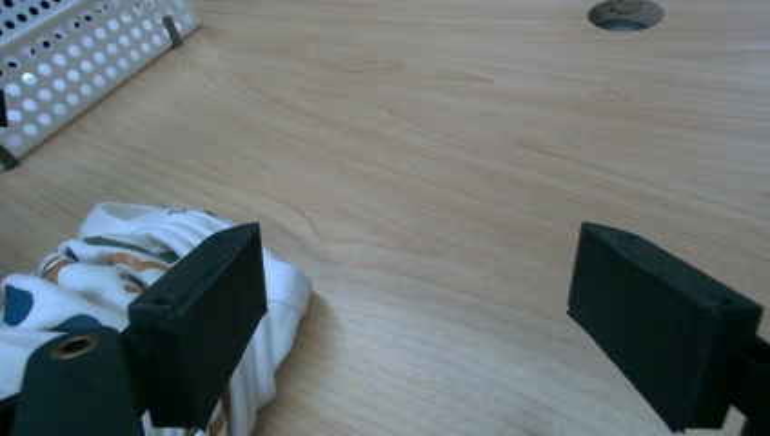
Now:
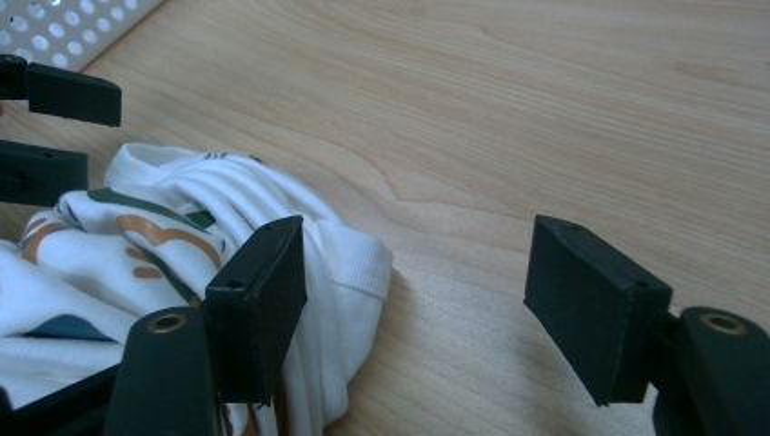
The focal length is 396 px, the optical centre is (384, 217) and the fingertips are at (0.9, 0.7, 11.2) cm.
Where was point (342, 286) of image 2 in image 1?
[270, 302]
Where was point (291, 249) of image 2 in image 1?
[240, 260]
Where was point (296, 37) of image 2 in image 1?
[245, 113]
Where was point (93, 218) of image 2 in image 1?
[89, 256]
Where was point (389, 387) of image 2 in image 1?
[311, 380]
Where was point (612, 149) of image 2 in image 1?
[472, 200]
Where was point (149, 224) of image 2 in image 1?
[133, 258]
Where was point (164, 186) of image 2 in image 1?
[139, 234]
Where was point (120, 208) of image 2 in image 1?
[111, 248]
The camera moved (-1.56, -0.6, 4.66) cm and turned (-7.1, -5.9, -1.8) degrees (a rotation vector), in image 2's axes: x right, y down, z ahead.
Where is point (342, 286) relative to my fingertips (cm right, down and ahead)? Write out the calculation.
Match in image 1: (270, 302)
Lens distortion: small
Without the rotation = (270, 302) rotated by (7.1, 5.9, 1.8) degrees = (313, 247)
Disparity in y = 247 − 286 = -39 px
Pixels from centre = 247 − 217 = 30 px
Depth = (focal length × move down − pixels from centre × move ahead) / disparity = (396 × (-0.6) − 30 × 4.66) / (-39) = (-237.6 − 139.8) / (-39) = -377.4 / (-39) = 9.7 cm
Right of the camera = (x − centre x) × depth / focal length = (342 − 384) × 9.7 / 396 = -1.0 cm
Down from the camera = (y − centre y) × depth / focal length = (286 − 217) × 9.7 / 396 = 1.7 cm
From the fingertips = (right, down, depth) − fingertips = (-1.0, 1.7, 9.7) − (0.9, 0.7, 11.2) = (-1.9, 1.0, -1.5) cm
Between the fingers? yes
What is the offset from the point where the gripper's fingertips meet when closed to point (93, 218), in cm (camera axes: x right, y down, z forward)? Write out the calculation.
Match in image 1: (89, 256)
Lens distortion: small
Without the rotation = (89, 256) rotated by (7.1, 5.9, 1.8) degrees = (149, 198)
Disparity in x = 149 − 93 = 56 px
Pixels from centre = 149 − 384 = -235 px
Depth = (focal length × move right − pixels from centre × move ahead) / disparity = (396 × (-1.56) − (-235) × 4.66) / 56 = (-617.76 − (-1095.1)) / 56 = 477.34 / 56 = 8.5 cm
Right of the camera = (x − centre x) × depth / focal length = (93 − 384) × 8.5 / 396 = -6.2 cm
Down from the camera = (y − centre y) × depth / focal length = (218 − 217) × 8.5 / 396 = 0.0 cm
From the fingertips = (right, down, depth) − fingertips = (-6.2, 0.0, 8.5) − (0.9, 0.7, 11.2) = (-7.1, -0.7, -2.7) cm
Between the fingers? no
